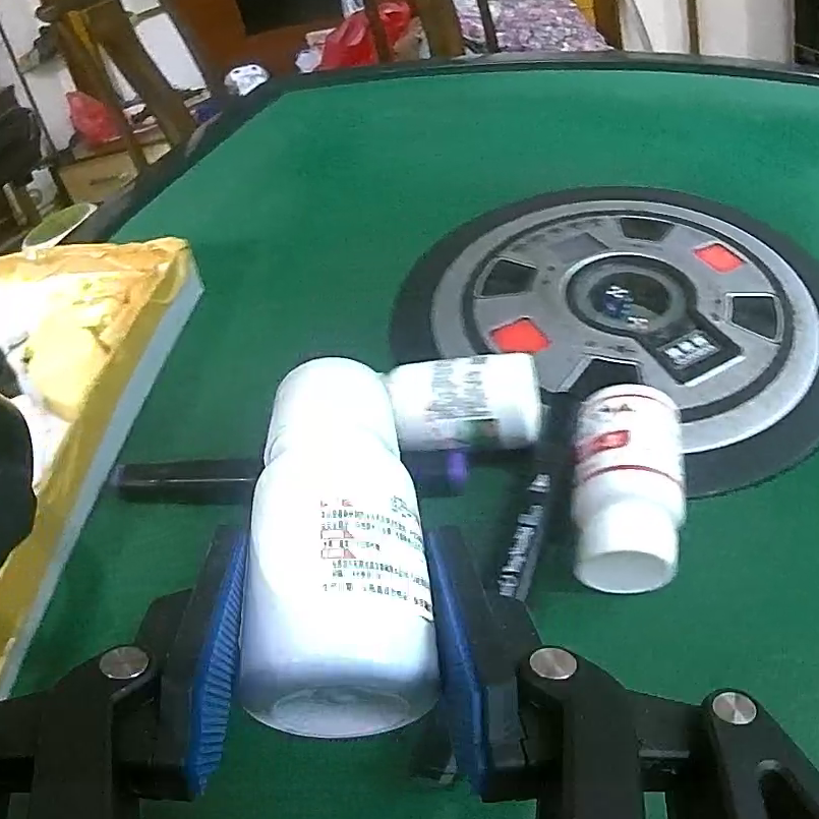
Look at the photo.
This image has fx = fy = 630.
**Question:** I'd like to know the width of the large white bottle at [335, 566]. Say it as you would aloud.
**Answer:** Three centimetres.

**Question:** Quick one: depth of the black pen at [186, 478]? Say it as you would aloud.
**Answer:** Twenty-four centimetres.

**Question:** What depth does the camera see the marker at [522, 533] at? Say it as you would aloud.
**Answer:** Nineteen centimetres.

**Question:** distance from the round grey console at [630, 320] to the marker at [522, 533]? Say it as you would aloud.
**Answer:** Thirteen centimetres.

